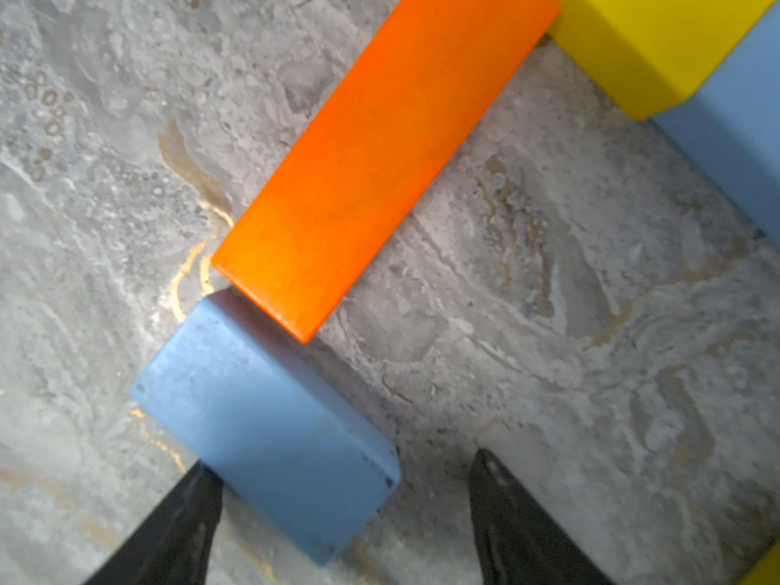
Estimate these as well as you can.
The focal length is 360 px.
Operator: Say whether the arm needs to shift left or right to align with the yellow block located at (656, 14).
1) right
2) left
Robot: 1) right
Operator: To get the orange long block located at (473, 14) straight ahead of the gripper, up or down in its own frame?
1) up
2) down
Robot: 1) up
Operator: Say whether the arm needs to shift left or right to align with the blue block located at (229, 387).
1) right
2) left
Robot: 2) left
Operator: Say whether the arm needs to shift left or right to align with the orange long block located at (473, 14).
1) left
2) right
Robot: 2) right
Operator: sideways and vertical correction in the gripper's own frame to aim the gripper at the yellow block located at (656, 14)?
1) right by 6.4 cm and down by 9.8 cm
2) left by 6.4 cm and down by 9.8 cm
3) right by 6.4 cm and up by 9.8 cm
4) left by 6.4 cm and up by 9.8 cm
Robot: 3) right by 6.4 cm and up by 9.8 cm
